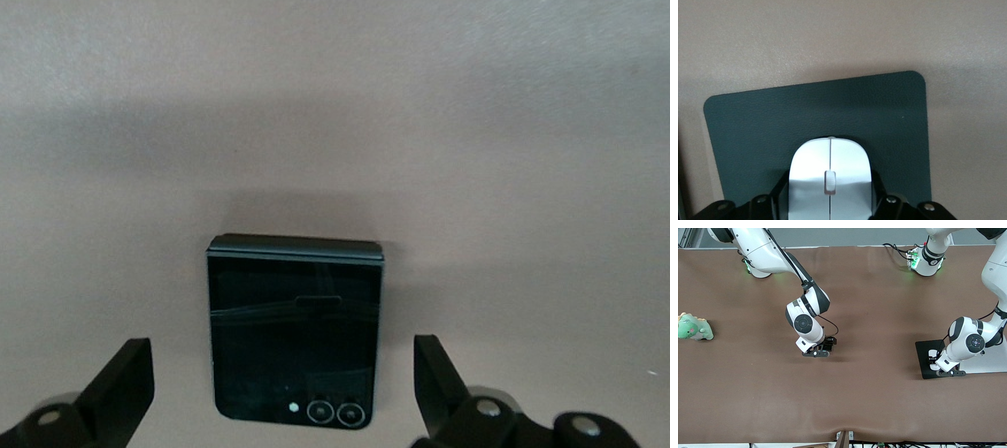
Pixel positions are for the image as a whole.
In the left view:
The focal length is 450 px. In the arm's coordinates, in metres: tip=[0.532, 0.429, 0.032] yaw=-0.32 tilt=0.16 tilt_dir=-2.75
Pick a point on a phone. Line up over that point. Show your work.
Phone: pixel (293, 332)
Going straight down, the gripper lands at: (290, 321)
Offset right in the picture ≈ 0.002 m
Offset up in the picture ≈ -0.005 m
Picture right, in the arm's axes = (cos(yaw), sin(yaw)) = (cos(-0.32), sin(-0.32)) = (0.949, -0.315)
Picture up, in the arm's axes = (-sin(yaw), cos(yaw)) = (0.315, 0.949)
Move = offset right · picture right + offset up · picture up = 0.002 · (0.949, -0.315) + (-0.005) · (0.315, 0.949) = (0.000, -0.005) m
Target = tip + move = (0.532, 0.429) + (0.000, -0.005) = (0.532, 0.424) m
Length of the move = √(0.000² + (-0.005)²) = 0.005 m
Already lined up (within 0.02 m)? 0.005 < 0.02, so yes
